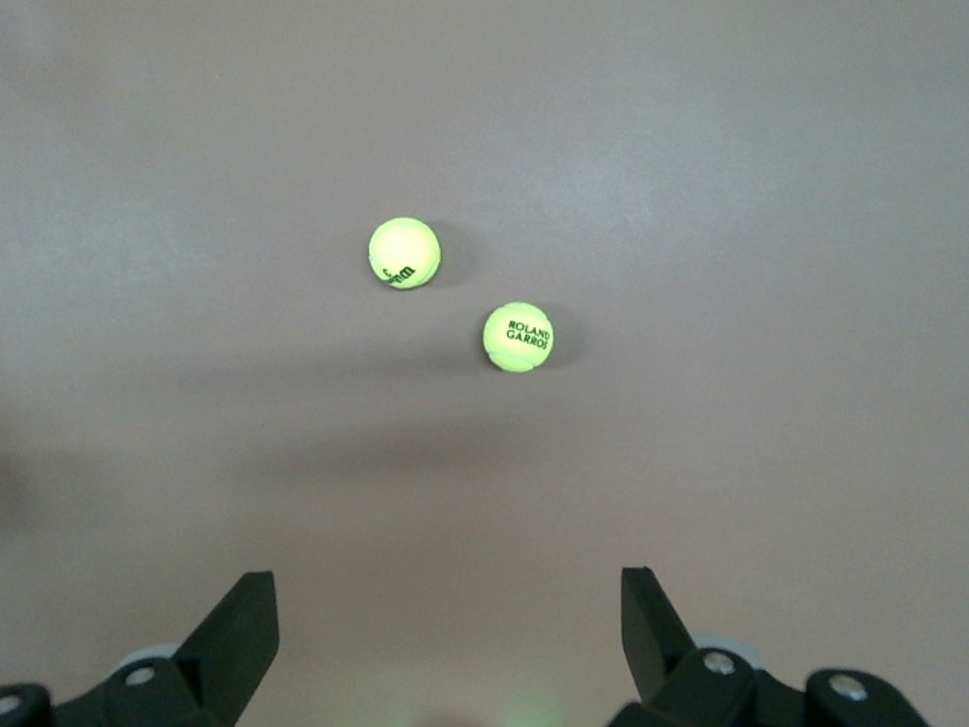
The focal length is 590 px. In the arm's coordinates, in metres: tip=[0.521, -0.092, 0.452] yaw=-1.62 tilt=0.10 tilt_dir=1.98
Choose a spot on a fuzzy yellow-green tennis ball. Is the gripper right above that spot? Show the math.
Fuzzy yellow-green tennis ball: at (520, 336)
Where the gripper would land: (508, 361)
Gap right in the picture ≈ 0.011 m
Gap up in the picture ≈ 0.025 m
Picture right, in the arm's axes = (cos(yaw), sin(yaw)) = (cos(-1.62), sin(-1.62)) = (-0.049, -0.999)
Picture up, in the arm's axes = (-sin(yaw), cos(yaw)) = (0.999, -0.049)
Move = gap right × picture right + gap up × picture up = 0.011 × (-0.049, -0.999) + 0.025 × (0.999, -0.049) = (0.024, -0.012) m
Goal = tip + move = (0.521, -0.092) + (0.024, -0.012) = (0.545, -0.104) m
Length of the move = √(0.024² + (-0.012)²) = 0.027 m
Lined up (within 0.02 m)? 0.027 ≥ 0.02, so no
